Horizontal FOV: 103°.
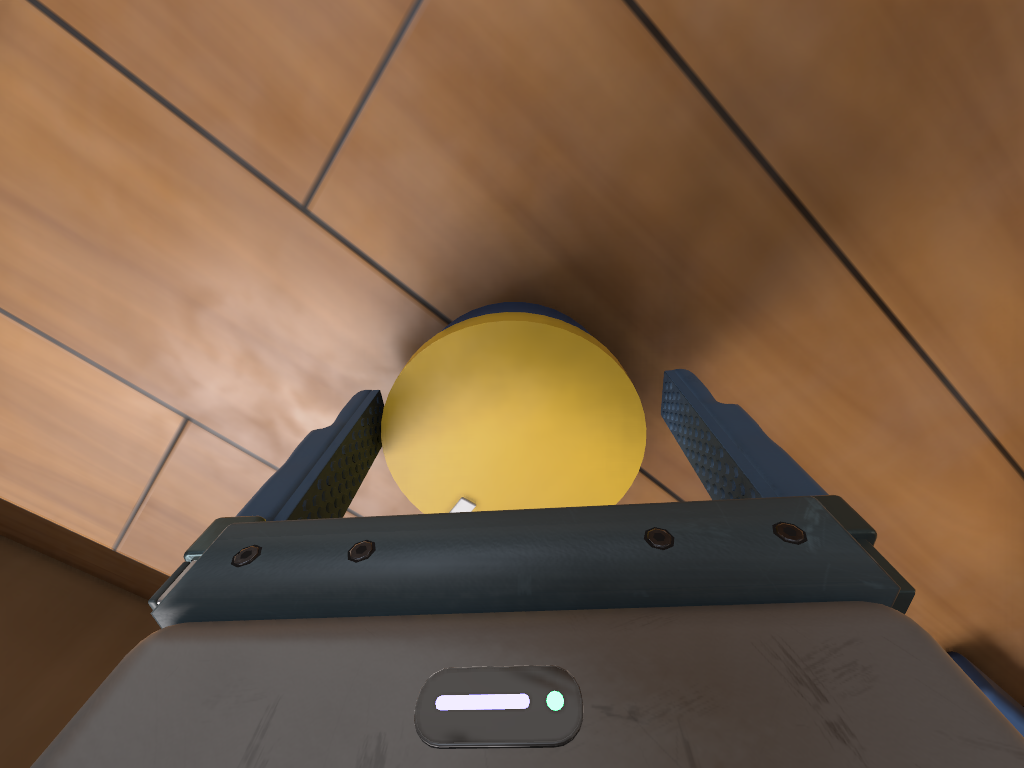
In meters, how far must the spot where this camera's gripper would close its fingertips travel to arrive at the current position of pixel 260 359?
0.119

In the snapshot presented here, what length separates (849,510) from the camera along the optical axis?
0.273 ft

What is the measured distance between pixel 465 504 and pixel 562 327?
8.1cm

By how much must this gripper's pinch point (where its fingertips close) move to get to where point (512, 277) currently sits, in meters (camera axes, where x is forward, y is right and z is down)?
(0.000, -0.003, -0.050)

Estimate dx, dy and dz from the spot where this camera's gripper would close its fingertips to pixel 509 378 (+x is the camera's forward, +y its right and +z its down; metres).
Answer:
(-0.025, -0.005, -0.009)

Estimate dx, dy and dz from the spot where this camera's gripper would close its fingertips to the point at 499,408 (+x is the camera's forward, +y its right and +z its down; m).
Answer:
(-0.019, -0.008, 0.002)

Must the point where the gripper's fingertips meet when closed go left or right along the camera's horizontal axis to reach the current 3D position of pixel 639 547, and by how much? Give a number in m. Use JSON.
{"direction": "right", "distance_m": 0.017}

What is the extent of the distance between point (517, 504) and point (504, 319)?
0.076 meters

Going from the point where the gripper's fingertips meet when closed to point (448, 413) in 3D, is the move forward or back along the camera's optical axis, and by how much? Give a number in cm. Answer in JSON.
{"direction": "back", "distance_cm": 1.8}

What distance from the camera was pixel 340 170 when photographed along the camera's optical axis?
0.148m

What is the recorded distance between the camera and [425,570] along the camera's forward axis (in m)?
0.065

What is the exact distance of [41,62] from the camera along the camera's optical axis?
0.446 ft

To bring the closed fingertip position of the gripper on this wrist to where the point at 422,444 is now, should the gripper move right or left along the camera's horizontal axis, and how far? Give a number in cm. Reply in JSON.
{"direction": "left", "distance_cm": 3.7}

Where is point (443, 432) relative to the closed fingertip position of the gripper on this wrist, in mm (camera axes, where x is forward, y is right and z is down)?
(-15, -29, 11)

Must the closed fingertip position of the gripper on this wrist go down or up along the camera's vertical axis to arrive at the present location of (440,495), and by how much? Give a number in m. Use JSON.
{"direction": "down", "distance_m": 0.037}

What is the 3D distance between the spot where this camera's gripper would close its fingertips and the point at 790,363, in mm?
120

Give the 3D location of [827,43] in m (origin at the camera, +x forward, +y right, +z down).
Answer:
(0.130, 0.101, -0.109)

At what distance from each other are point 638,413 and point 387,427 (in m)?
0.091

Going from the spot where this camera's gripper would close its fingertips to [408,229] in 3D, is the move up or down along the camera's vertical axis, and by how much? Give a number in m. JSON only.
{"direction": "up", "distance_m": 0.067}

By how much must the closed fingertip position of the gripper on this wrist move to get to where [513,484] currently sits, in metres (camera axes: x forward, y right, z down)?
(-0.005, -0.003, 0.032)
